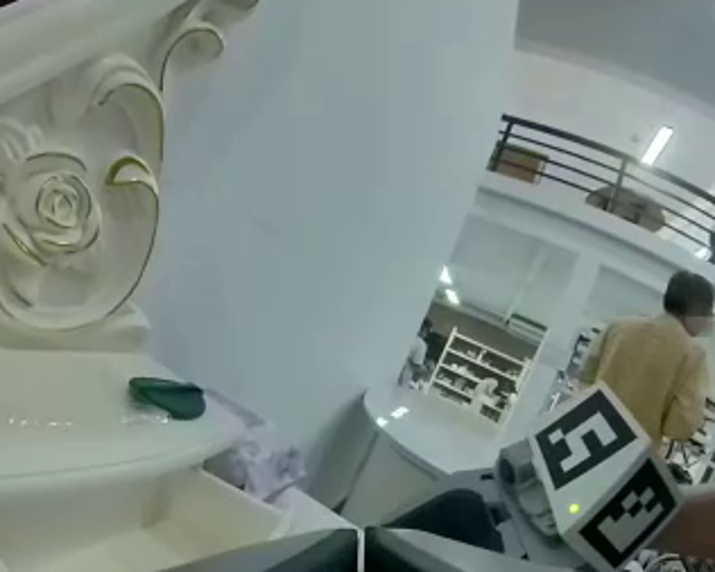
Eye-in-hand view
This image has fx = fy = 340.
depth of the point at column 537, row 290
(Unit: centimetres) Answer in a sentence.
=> In this image, the depth of the point at column 537, row 290 is roughly 350.9 cm.
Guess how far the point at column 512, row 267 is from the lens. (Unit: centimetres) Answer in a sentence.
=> The point at column 512, row 267 lies at roughly 360.9 cm from the camera.
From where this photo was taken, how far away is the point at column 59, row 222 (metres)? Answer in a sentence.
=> The distance from the camera to the point at column 59, row 222 is 0.173 m.
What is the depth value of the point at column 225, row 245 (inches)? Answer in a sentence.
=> Measured from the camera, the point at column 225, row 245 is 15.0 in away.
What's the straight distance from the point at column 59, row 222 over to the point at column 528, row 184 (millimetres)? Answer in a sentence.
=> Going straight from the point at column 59, row 222 to the point at column 528, row 184 covers 3741 mm.
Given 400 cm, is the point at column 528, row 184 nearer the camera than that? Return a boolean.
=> true
